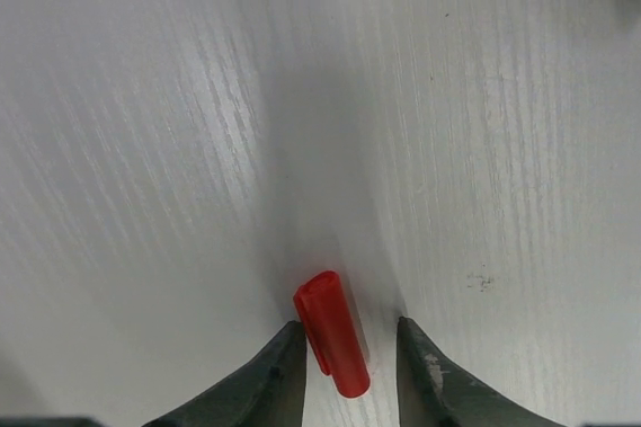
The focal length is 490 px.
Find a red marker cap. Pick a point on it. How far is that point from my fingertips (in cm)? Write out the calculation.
Where the fingertips would meet: pixel (349, 331), depth ≈ 14.9 cm
Red marker cap: pixel (319, 295), depth ≈ 13.4 cm
Forward = object depth - fingertip depth = 13.4 - 14.9 = -1.5 cm
Right of the fingertips ≈ -0.8 cm
Down from the fingertips ≈ -1.2 cm
Straight-line distance = √(forward² + right² + down²) = √((-1.5)² + (-0.8)² + (-1.2)²) = 2.1 cm
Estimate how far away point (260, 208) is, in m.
0.130
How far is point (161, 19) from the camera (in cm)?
10.7
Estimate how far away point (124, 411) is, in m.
0.166
